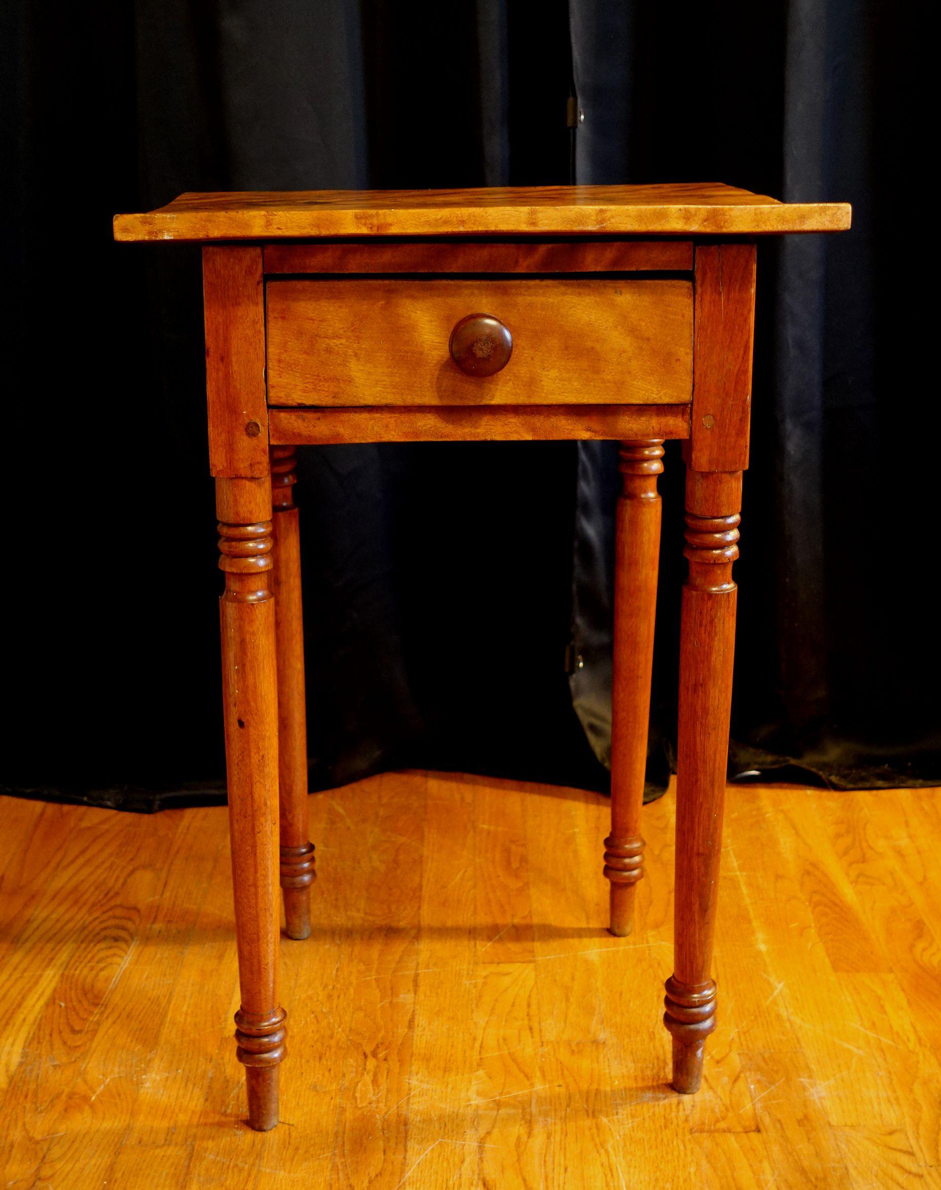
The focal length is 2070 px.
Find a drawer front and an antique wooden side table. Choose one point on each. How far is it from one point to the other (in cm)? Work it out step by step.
Drawer front: pixel (424, 324), depth ~ 155.6 cm
Antique wooden side table: pixel (478, 376), depth ~ 156.3 cm
Gap in the image plane ~ 5.6 cm
Depth gap = 156.3 - 155.6 = 0.7 cm
Straight-line distance = sqrt(gap in the image plane**2 + depth gap**2) = sqrt(5.6**2 + 0.7**2) = 5.6 cm
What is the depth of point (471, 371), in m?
1.56
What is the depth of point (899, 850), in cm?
216.5
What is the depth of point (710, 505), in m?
1.60
